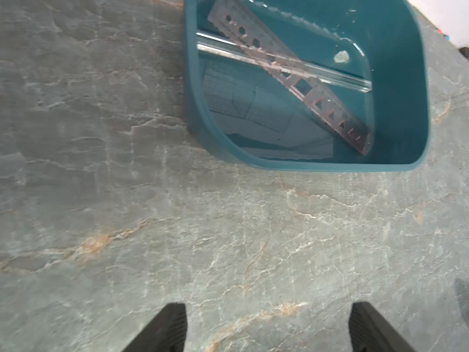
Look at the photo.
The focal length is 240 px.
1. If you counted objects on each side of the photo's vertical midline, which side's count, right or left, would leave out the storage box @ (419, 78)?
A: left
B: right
A
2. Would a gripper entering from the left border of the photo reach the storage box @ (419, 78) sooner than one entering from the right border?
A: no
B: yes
A
